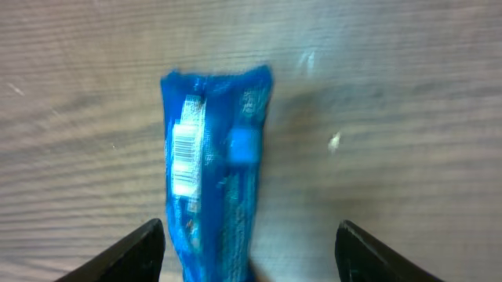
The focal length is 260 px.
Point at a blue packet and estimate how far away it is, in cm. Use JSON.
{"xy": [215, 105], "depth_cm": 12.2}
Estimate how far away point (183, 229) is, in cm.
13.0
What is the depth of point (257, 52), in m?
0.142
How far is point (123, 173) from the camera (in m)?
0.168
